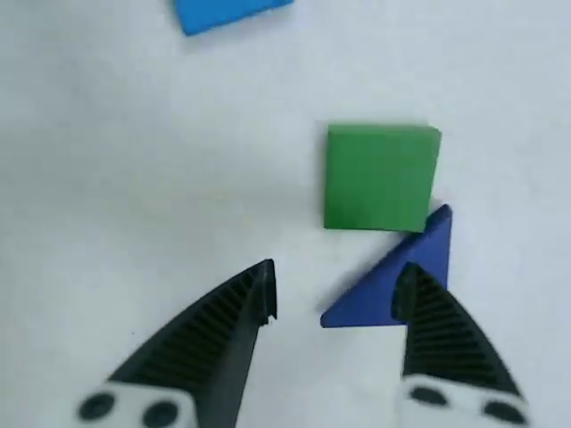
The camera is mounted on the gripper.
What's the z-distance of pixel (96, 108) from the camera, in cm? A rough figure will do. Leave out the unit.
14

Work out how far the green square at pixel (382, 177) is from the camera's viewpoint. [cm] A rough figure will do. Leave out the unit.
13

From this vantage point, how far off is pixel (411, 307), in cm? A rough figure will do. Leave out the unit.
11

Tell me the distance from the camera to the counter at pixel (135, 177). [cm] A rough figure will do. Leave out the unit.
15

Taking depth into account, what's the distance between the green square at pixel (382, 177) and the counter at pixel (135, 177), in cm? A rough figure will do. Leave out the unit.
9

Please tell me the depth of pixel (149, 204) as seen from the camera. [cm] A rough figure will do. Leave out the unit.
15

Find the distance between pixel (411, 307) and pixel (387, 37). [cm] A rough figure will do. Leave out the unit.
8

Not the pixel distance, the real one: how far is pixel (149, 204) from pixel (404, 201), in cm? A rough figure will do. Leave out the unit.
9

